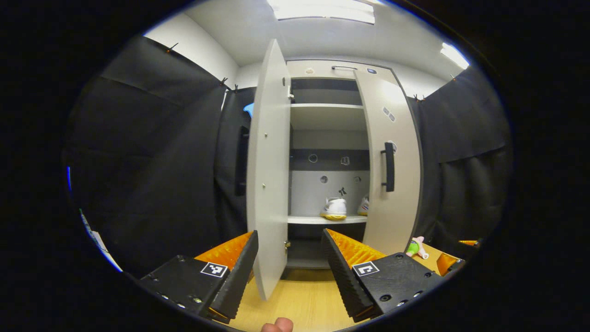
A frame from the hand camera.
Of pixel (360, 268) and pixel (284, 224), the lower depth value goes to pixel (360, 268).
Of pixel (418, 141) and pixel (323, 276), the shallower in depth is pixel (418, 141).
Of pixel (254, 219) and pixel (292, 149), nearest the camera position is pixel (254, 219).
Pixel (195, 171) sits 72.6 centimetres from the camera.
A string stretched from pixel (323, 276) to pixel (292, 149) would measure 67.8 centimetres.
